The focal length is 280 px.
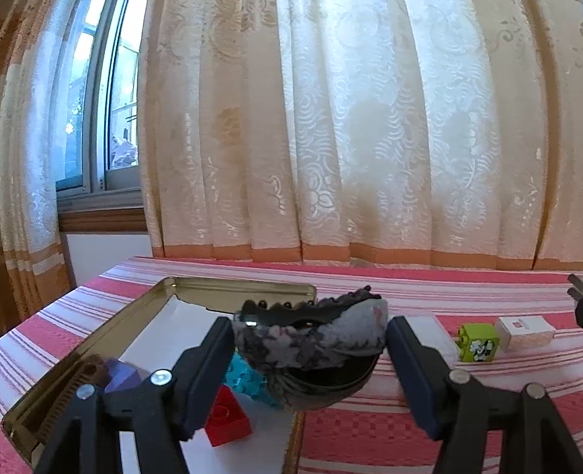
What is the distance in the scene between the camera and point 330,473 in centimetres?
13.4

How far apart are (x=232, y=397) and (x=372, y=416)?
110mm

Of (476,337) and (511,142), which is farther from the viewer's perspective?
(511,142)

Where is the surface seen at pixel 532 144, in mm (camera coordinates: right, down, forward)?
(463, -190, 372)

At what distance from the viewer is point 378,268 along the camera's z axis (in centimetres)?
50.1

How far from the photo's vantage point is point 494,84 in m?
0.37

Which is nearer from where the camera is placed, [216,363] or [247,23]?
[216,363]

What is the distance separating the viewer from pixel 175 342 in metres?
0.27

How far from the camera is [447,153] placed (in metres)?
0.43

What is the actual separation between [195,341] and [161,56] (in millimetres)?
543

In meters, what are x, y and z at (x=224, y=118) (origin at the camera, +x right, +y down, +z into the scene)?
(-0.124, -0.216, 0.471)

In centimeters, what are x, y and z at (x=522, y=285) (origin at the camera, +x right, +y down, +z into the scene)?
(41.8, 8.5, 37.8)

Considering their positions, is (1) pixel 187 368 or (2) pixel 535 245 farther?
(2) pixel 535 245

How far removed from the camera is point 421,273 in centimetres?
46.9

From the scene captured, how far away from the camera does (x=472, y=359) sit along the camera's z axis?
22.4 centimetres

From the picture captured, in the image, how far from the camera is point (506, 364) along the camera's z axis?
209mm

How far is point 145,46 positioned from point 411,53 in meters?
0.53

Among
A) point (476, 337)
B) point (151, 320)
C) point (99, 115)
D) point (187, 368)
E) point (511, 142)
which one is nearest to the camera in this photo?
point (187, 368)

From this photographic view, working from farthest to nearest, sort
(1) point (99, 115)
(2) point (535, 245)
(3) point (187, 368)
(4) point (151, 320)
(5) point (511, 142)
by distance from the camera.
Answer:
1. (1) point (99, 115)
2. (2) point (535, 245)
3. (5) point (511, 142)
4. (4) point (151, 320)
5. (3) point (187, 368)

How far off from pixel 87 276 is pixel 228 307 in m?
0.69

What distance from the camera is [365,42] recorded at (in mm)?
407

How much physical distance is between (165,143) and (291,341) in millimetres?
525

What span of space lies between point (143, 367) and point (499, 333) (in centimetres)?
38.8
